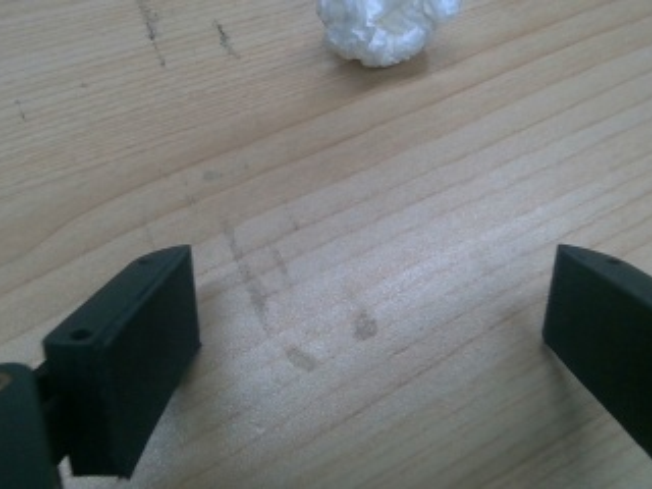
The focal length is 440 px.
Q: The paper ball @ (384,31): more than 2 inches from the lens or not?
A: yes
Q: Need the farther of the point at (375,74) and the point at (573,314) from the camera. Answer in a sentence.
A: The point at (375,74) is farther.
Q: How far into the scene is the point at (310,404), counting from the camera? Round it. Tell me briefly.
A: Maybe 4 inches.
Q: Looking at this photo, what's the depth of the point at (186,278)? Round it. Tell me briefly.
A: Maybe 3 inches.
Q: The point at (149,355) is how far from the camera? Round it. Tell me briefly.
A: 3 inches or so.
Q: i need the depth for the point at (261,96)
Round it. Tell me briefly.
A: 5 inches or so.
